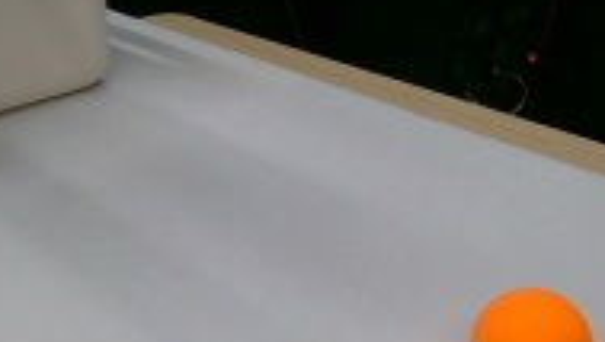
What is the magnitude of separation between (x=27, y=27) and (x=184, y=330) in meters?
0.267

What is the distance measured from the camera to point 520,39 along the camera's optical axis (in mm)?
1834

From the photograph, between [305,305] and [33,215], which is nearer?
[305,305]

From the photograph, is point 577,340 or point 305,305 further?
point 305,305

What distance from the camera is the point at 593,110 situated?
5.397 ft

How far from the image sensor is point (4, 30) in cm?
43.8

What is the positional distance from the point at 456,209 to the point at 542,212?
0.148 ft

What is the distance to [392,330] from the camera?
11.06 inches

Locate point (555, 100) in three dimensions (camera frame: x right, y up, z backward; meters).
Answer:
(0.616, 0.168, -1.789)

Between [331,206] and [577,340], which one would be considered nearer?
[577,340]

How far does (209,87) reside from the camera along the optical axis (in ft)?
1.720

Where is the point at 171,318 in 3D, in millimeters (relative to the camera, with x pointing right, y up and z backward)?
(-55, -61, -283)

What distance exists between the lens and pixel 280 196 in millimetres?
380

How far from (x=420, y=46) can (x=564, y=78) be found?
35.3 centimetres

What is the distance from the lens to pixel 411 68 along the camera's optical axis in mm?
1762

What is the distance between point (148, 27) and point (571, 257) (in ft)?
1.519

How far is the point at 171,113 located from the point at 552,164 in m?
0.247

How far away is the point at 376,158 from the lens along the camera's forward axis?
42.5 cm

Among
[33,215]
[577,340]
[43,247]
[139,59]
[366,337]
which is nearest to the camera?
[577,340]

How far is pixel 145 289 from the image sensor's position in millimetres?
300

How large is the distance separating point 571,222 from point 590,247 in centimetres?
2.3

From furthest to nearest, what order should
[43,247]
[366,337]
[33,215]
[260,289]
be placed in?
[33,215] > [43,247] > [260,289] > [366,337]

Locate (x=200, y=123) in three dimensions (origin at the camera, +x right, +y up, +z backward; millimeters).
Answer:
(-69, 31, -466)
